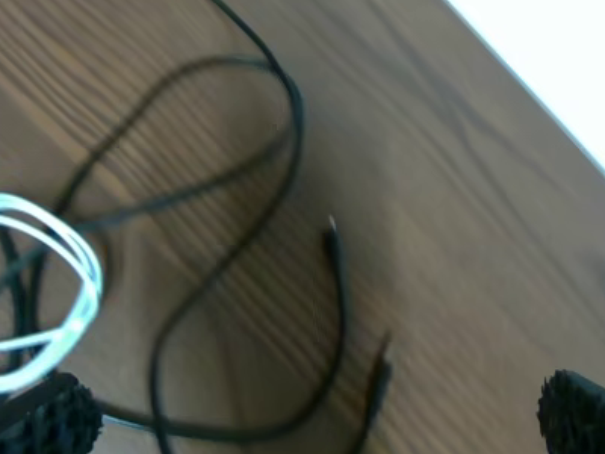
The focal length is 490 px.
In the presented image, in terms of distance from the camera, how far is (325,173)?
13.40 inches

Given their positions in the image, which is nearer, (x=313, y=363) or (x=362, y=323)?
(x=313, y=363)

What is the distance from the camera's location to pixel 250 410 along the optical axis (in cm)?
27.2

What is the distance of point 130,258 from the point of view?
274 mm

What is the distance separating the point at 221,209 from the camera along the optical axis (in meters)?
0.303

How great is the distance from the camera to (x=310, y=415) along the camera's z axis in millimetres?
284

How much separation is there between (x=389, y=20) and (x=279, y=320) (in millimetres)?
275

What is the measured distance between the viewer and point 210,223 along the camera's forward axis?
0.977ft

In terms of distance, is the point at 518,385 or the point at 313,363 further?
the point at 518,385

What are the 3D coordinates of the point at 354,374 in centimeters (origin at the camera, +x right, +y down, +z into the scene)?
(3.2, 9.1, 30.2)

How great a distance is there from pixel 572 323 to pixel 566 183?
12.8 cm

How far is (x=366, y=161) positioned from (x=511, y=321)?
0.162 m

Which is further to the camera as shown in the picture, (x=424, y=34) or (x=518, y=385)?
(x=424, y=34)

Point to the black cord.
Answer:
(297,123)

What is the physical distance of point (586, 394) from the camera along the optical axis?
0.080 meters

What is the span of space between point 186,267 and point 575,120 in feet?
1.228

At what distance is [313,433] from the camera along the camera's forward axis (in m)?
0.282

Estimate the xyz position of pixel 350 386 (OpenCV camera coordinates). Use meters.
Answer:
(0.029, 0.097, 0.299)
